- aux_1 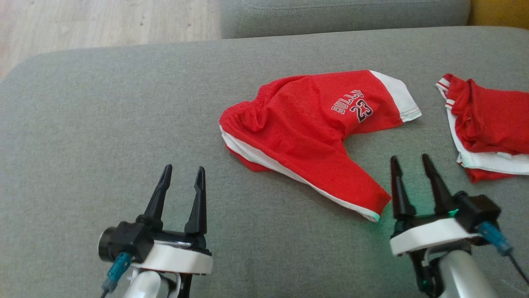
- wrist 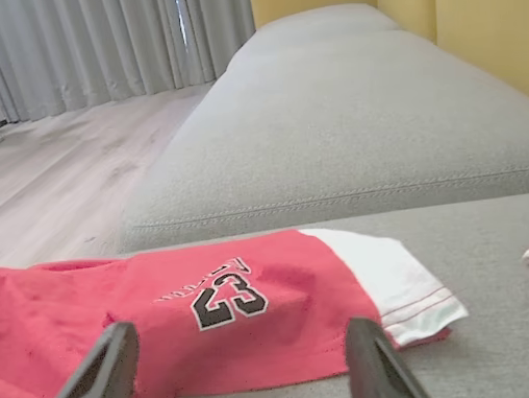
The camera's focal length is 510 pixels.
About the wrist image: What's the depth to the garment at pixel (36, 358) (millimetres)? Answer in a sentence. I'd estimate 215mm.
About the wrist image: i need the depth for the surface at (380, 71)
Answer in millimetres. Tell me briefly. Roughly 912mm.
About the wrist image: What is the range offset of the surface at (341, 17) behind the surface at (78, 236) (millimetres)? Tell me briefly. 516mm behind.
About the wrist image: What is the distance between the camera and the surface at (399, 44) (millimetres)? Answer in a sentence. It's roughly 1188mm from the lens.
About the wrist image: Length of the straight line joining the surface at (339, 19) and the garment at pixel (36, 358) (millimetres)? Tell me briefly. Around 1906mm, point to point.
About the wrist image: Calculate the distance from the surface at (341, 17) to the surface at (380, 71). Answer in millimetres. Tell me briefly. Roughly 1188mm in a straight line.
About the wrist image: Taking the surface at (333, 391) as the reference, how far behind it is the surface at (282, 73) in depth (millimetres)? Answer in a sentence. It's 875mm farther away.
